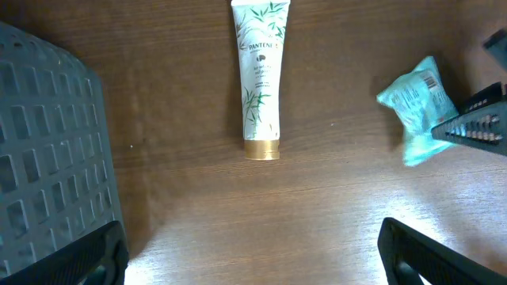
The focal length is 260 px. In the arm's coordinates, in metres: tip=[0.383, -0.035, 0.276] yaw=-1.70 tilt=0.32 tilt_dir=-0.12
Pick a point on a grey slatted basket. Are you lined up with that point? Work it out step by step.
Grey slatted basket: at (59, 192)
Going straight down, the gripper lands at: (254, 144)
Gap right in the image: about -0.186 m
Gap up in the image: about -0.036 m
Image right, in the arm's axes = (cos(yaw), sin(yaw)) = (cos(-1.70), sin(-1.70)) = (-0.129, -0.992)
Image up, in the arm's axes = (-sin(yaw), cos(yaw)) = (0.992, -0.129)
Move = gap right * image right + gap up * image up = -0.186 * (-0.129, -0.992) + (-0.036) * (0.992, -0.129) = (-0.012, 0.189) m
Target = tip + move = (0.383, -0.035) + (-0.012, 0.189) = (0.371, 0.154) m
Length of the move = sqrt((-0.012)^2 + 0.189^2) = 0.189 m
Lined up (within 0.02 m)? 0.189 >= 0.02, so no
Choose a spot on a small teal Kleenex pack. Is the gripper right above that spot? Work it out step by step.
Small teal Kleenex pack: at (416, 97)
Going straight down, the gripper lands at: (254, 144)
Gap right in the image: about 0.213 m
Gap up in the image: about 0.062 m
Image right, in the arm's axes = (cos(yaw), sin(yaw)) = (cos(-1.70), sin(-1.70)) = (-0.129, -0.992)
Image up, in the arm's axes = (-sin(yaw), cos(yaw)) = (0.992, -0.129)
Move = gap right * image right + gap up * image up = 0.213 * (-0.129, -0.992) + 0.062 * (0.992, -0.129) = (0.034, -0.219) m
Target = tip + move = (0.383, -0.035) + (0.034, -0.219) = (0.417, -0.254) m
Length of the move = sqrt(0.034^2 + (-0.219)^2) = 0.222 m
Lined up (within 0.02 m)? 0.222 >= 0.02, so no
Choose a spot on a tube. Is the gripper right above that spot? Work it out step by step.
Tube: at (259, 14)
Going straight down, the gripper lands at: (254, 144)
Gap right in the image: about 0.005 m
Gap up in the image: about 0.166 m
Image right, in the arm's axes = (cos(yaw), sin(yaw)) = (cos(-1.70), sin(-1.70)) = (-0.129, -0.992)
Image up, in the arm's axes = (-sin(yaw), cos(yaw)) = (0.992, -0.129)
Move = gap right * image right + gap up * image up = 0.005 * (-0.129, -0.992) + 0.166 * (0.992, -0.129) = (0.164, -0.026) m
Target = tip + move = (0.383, -0.035) + (0.164, -0.026) = (0.547, -0.061) m
Length of the move = sqrt(0.164^2 + (-0.026)^2) = 0.166 m
Lined up (within 0.02 m)? 0.166 >= 0.02, so no
